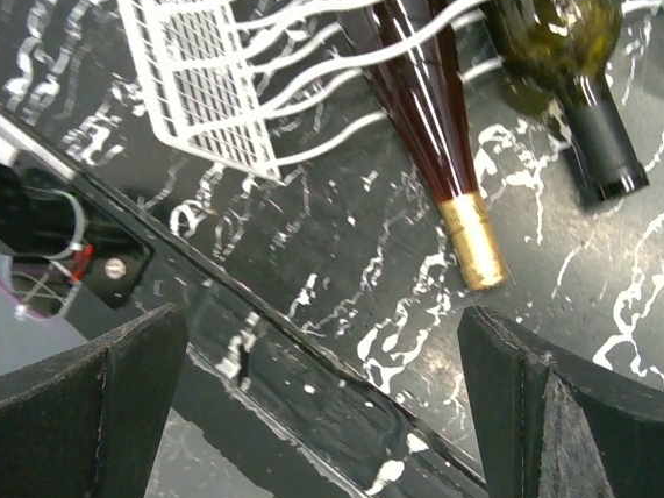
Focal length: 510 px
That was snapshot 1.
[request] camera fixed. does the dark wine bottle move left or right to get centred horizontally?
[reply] Left.
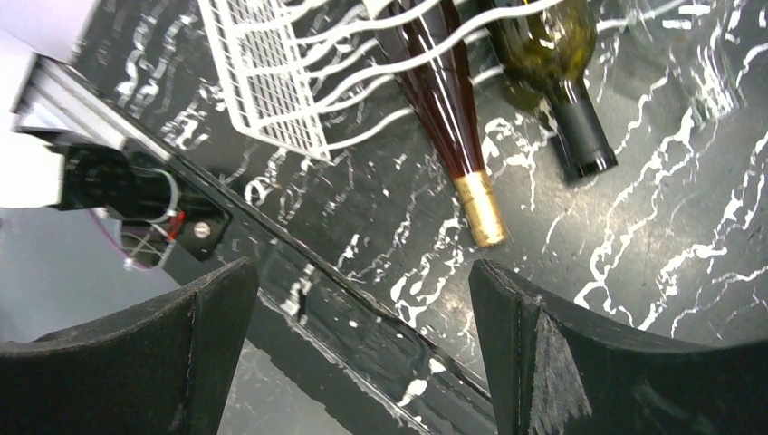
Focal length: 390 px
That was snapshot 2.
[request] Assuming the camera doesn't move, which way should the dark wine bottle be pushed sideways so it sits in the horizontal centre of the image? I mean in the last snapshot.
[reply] Left.
